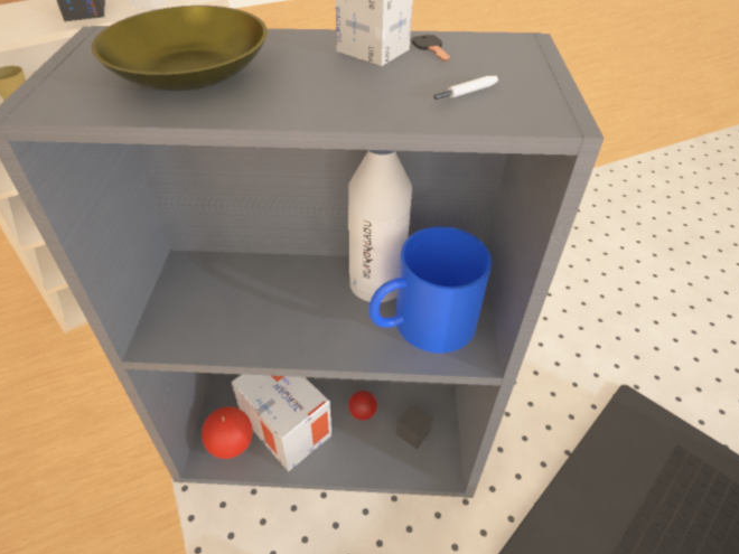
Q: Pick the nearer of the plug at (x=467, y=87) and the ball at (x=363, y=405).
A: the plug
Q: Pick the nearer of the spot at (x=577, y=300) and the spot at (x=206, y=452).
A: the spot at (x=206, y=452)
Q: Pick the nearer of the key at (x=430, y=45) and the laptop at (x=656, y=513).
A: the key
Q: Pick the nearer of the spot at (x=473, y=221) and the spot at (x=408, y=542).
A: the spot at (x=473, y=221)
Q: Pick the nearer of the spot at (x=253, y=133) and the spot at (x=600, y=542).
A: the spot at (x=253, y=133)
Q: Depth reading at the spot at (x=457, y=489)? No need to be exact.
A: around 0.75 meters
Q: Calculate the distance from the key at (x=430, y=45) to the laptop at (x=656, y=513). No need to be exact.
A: around 0.66 meters
